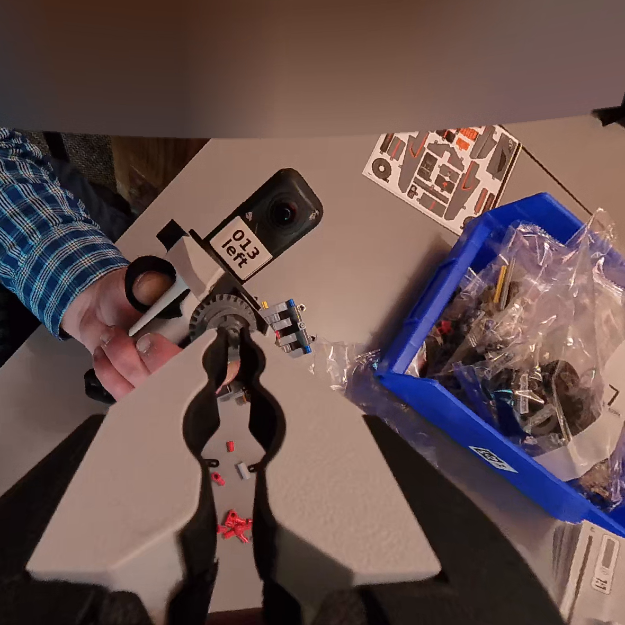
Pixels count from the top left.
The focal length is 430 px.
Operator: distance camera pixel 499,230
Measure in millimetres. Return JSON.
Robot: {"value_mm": 487}
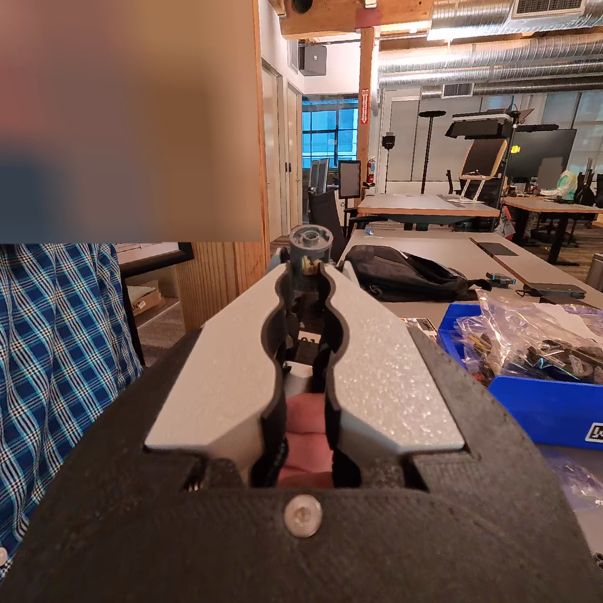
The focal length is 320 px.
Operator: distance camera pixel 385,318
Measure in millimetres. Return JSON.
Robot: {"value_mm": 98}
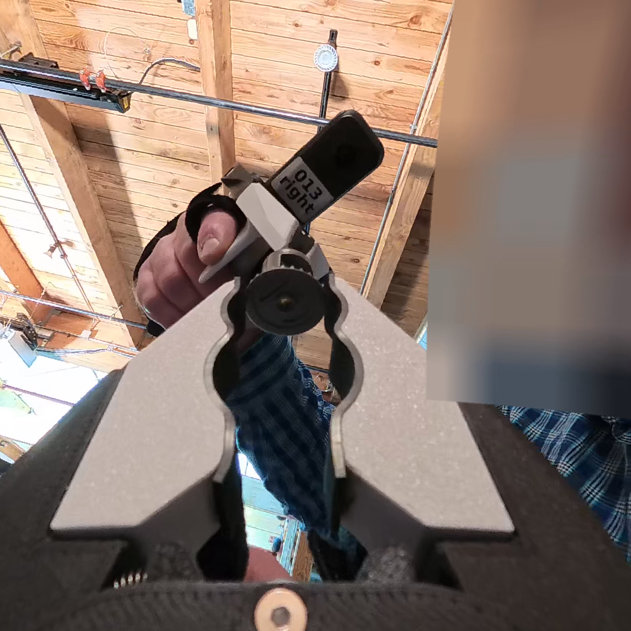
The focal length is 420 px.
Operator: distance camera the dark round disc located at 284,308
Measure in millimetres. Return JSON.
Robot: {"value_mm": 139}
